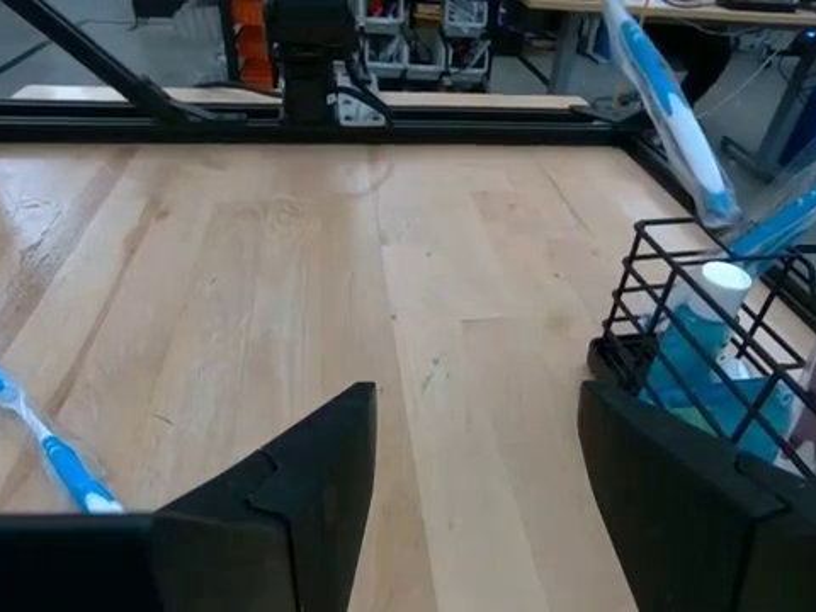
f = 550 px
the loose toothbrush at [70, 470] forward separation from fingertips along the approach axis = 4.6 in
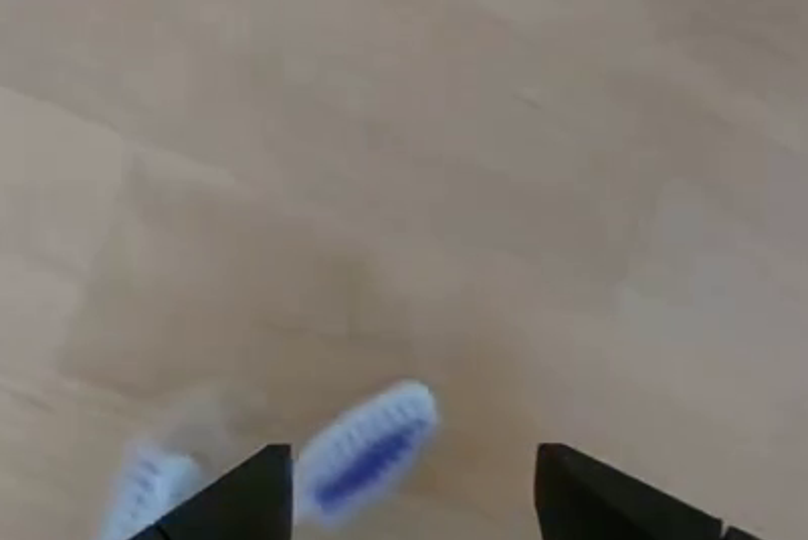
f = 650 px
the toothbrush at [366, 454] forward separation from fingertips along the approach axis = 0.8 in
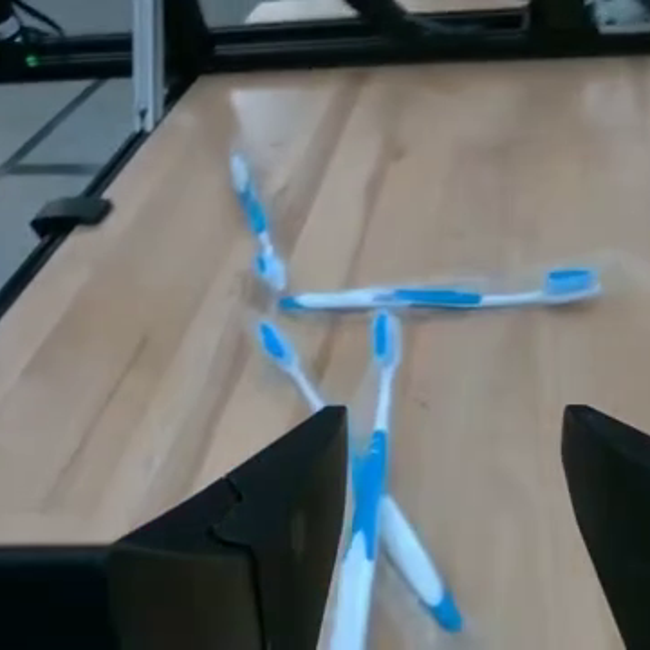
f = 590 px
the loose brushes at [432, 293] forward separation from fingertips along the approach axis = 8.9 in
